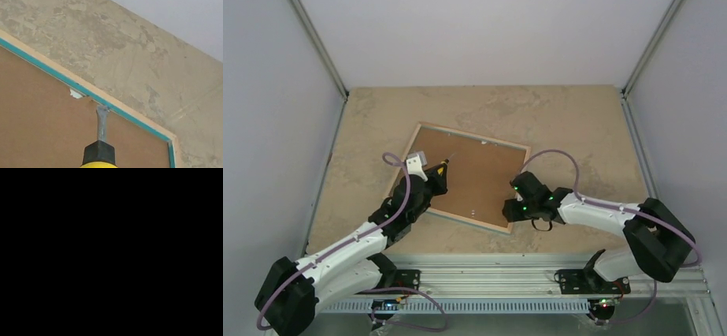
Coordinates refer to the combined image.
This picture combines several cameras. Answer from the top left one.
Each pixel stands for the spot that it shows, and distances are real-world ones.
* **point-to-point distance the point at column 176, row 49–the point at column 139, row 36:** 13.0 centimetres
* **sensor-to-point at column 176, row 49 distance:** 70.0 centimetres
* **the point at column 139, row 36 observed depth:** 61.0 centimetres
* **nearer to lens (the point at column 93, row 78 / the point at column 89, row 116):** the point at column 89, row 116
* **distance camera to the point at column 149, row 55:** 58.9 centimetres
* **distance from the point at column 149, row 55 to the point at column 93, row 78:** 19.3 centimetres
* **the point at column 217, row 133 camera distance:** 57.8 centimetres
